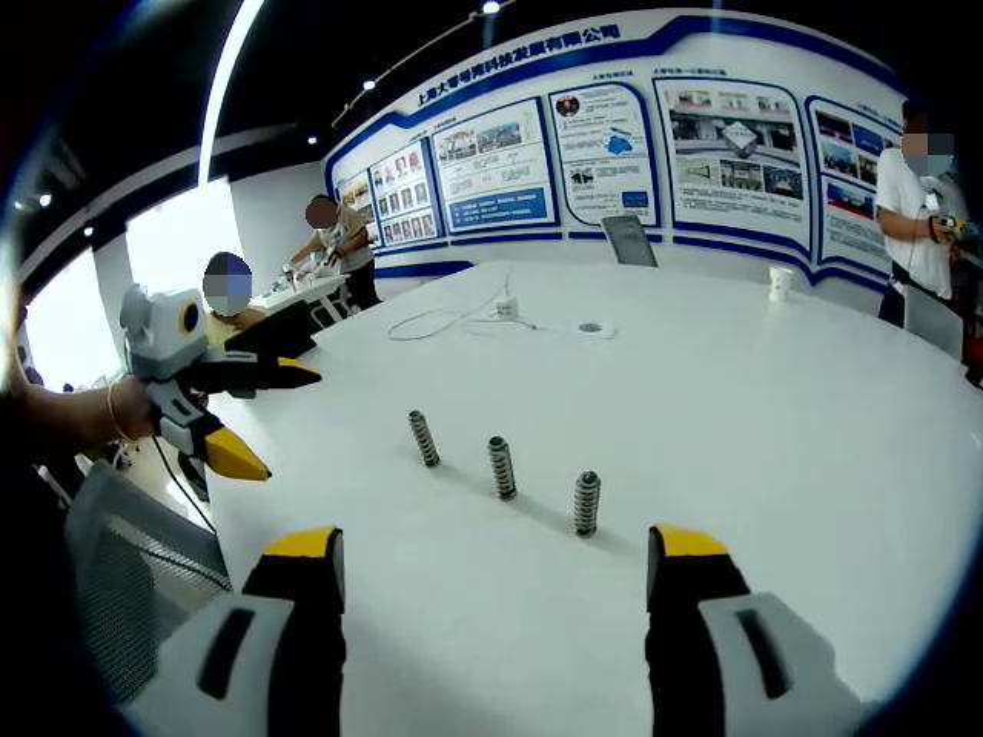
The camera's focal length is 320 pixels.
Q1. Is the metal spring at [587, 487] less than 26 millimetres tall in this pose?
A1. No.

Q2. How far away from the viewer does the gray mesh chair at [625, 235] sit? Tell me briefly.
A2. 1245 millimetres, roughly.

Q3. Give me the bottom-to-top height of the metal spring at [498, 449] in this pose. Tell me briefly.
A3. It's 56 millimetres tall.

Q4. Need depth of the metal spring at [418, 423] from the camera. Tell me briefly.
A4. Around 272 millimetres.

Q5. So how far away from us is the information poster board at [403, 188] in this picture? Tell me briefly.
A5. I'd say 2927 millimetres.

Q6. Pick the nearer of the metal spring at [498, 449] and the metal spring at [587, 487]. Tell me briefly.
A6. The metal spring at [587, 487].

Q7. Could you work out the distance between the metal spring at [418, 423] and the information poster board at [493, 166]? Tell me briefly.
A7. 2639 millimetres

